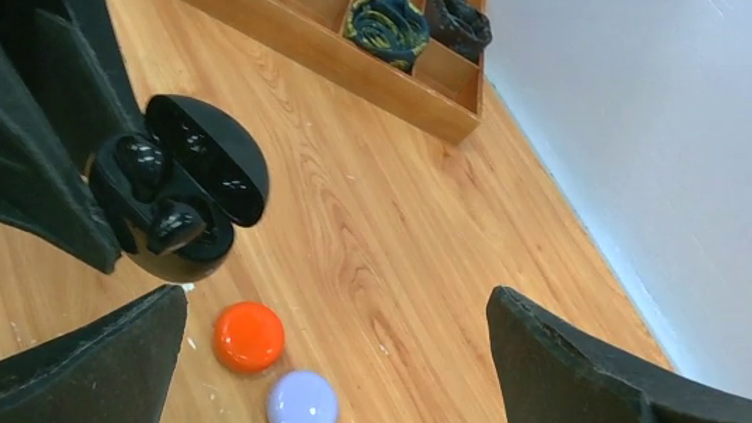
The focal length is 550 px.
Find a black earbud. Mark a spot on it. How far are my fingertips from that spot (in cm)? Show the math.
Where the fingertips would meet: pixel (334, 300), depth ≈ 14.9 cm
Black earbud: pixel (142, 160), depth ≈ 15.1 cm
Forward = object depth - fingertip depth = 15.1 - 14.9 = 0.2 cm
Right of the fingertips ≈ -5.3 cm
Down from the fingertips ≈ -3.8 cm
Total distance = sqrt(forward^2 + right^2 + down^2) = sqrt(0.2^2 + (-5.3)^2 + (-3.8)^2) = 6.5 cm
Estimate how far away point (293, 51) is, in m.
0.543
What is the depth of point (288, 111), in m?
0.515
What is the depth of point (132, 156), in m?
0.151
